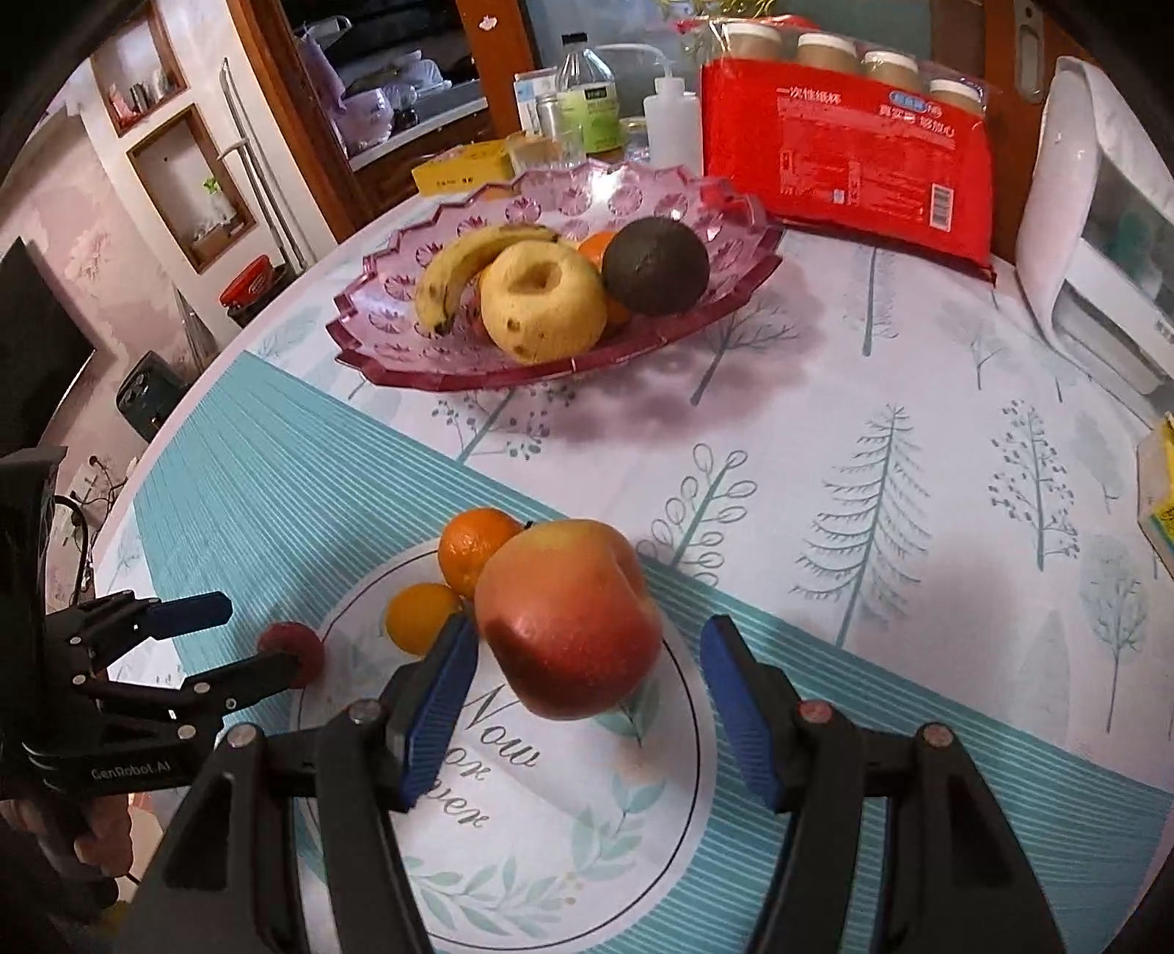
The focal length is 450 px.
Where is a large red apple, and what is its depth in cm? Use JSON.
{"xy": [569, 617], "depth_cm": 12.4}
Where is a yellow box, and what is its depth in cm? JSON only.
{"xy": [467, 166], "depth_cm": 45.0}
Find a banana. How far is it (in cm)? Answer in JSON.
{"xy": [454, 266], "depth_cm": 26.1}
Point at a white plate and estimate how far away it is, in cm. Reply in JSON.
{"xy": [548, 836], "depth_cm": 14.1}
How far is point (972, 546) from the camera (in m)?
0.16
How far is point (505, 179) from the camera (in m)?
0.45
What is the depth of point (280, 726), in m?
0.18
